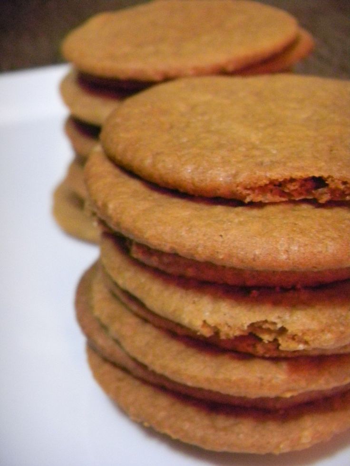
By my estimate, the golden brown cookie located at x=284, y=56 is twenty-three centimetres from the camera.
